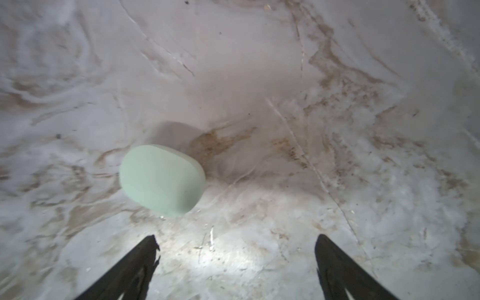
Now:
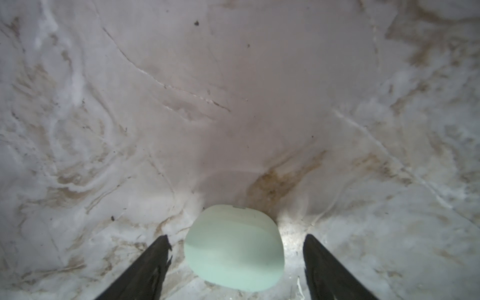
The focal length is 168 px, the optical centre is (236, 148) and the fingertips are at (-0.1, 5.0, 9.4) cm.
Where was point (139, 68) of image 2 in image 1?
[129, 16]
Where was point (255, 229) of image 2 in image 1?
[185, 163]
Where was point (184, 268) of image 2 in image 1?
[115, 199]
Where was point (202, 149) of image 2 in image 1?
[162, 98]
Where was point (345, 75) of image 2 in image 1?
[279, 77]
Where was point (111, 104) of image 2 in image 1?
[94, 35]
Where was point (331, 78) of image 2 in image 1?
[270, 76]
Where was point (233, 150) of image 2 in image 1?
[188, 107]
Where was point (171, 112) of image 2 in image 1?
[146, 60]
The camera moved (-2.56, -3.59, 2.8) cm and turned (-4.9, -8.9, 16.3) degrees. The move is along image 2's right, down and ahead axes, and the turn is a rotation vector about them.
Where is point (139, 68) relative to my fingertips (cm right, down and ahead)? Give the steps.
Same point in image 1: (129, 16)
Lens distortion: small, but non-square pixels can throw off triangulation
Depth ~ 11.4 cm
Right of the camera ~ -6.6 cm
Down from the camera ~ -5.1 cm
Offset = (right, down, depth) - fingertips = (-6.6, -5.1, 11.4) - (-0.1, 5.0, 9.4) = (-6.5, -10.1, 2.0) cm
Between the fingers? no
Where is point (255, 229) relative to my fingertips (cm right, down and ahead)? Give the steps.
Same point in image 1: (185, 163)
Lens distortion: small
Without the rotation = (185, 163) rotated by (4.9, 8.9, -16.3) degrees = (216, 158)
Disparity in y = 158 - 229 = -71 px
Pixels from centre = 158 - 148 = 10 px
Depth = (focal length * move down - pixels from centre * move ahead) / disparity = (168 * (-3.59) - 10 * 2.8) / (-71) = (-603.12 - 28) / (-71) = -631.12 / (-71) = 8.9 cm
Right of the camera ~ 1.0 cm
Down from the camera ~ 4.0 cm
Offset = (right, down, depth) - fingertips = (1.0, 4.0, 8.9) - (-0.1, 5.0, 9.4) = (1.1, -1.0, -0.5) cm
Between the fingers? maybe
